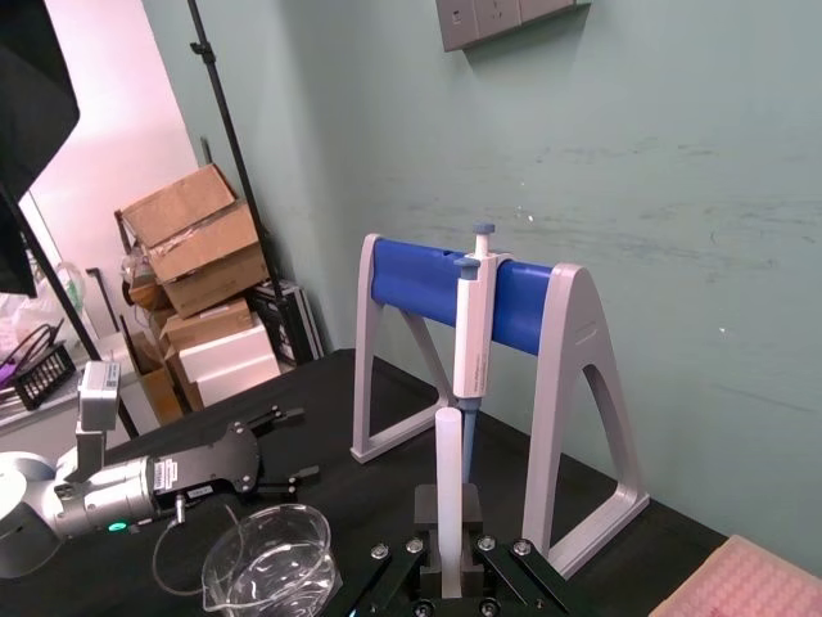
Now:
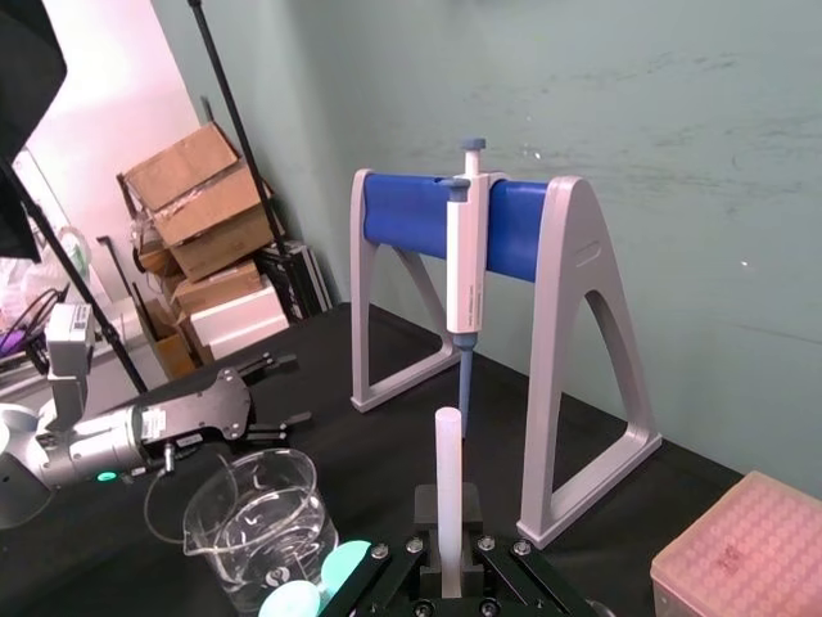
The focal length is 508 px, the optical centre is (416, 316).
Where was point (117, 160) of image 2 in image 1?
[114, 196]
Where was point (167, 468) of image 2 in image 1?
[178, 520]
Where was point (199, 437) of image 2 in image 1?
[210, 489]
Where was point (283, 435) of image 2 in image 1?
[292, 488]
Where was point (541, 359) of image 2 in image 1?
[542, 423]
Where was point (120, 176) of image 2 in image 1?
[117, 213]
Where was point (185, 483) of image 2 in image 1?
[186, 532]
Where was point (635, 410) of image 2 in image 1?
[624, 471]
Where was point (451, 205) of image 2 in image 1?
[462, 281]
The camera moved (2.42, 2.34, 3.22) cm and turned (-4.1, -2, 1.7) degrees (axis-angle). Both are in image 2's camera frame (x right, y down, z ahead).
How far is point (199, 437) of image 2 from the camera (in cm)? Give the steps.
Match in image 1: (210, 489)
Lens distortion: small
With the camera's turn undone = (210, 489) rotated by (4.1, 2, -1.7) degrees = (239, 453)
Disparity in x = 239 - 199 = 40 px
Pixels from centre = 239 - 416 = -177 px
Depth = (focal length · move right - pixels from centre · move ahead) / disparity = (508 · 2.42 - (-177) · 3.22) / 40 = (1229.36 - (-569.94)) / 40 = 1799.3 / 40 = 45.0 cm
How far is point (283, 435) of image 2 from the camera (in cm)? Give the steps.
Match in image 1: (292, 488)
Lens distortion: small
With the camera's turn undone = (292, 488) rotated by (4.1, 2, -1.7) degrees = (318, 450)
Disparity in x = 318 - 283 = 35 px
Pixels from centre = 318 - 416 = -98 px
Depth = (focal length · move right - pixels from centre · move ahead) / disparity = (508 · 2.42 - (-98) · 3.22) / 35 = (1229.36 - (-315.56)) / 35 = 1544.92 / 35 = 44.1 cm
